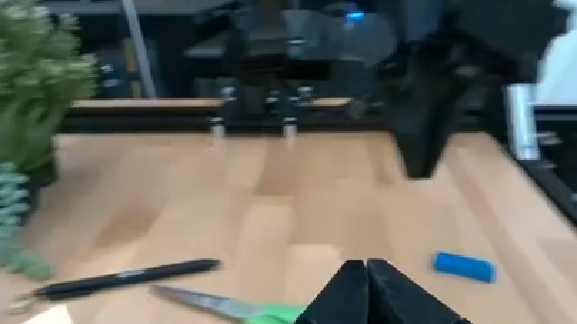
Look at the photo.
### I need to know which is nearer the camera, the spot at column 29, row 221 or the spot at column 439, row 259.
Comparing how far the spot at column 29, row 221 and the spot at column 439, row 259 are from the camera, the nearer is the spot at column 439, row 259.

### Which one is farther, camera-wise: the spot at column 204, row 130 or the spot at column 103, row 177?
Of the spot at column 204, row 130 and the spot at column 103, row 177, the more remote from the camera is the spot at column 204, row 130.

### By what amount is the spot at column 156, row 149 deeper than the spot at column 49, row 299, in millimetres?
Along the optical axis, the spot at column 156, row 149 is offset behind the spot at column 49, row 299 by 292 millimetres.

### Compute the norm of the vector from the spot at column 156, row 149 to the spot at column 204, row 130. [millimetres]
In the real scene, the spot at column 156, row 149 and the spot at column 204, row 130 are separated by 85 millimetres, point to point.

